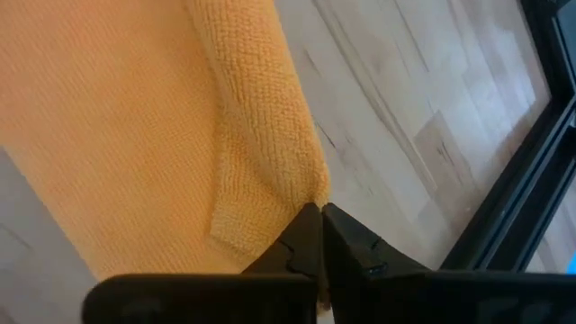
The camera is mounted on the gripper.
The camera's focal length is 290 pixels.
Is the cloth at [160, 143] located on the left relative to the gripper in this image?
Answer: Yep
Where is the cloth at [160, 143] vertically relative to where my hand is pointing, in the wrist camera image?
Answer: 15 mm up
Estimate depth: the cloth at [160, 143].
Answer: About 141 mm
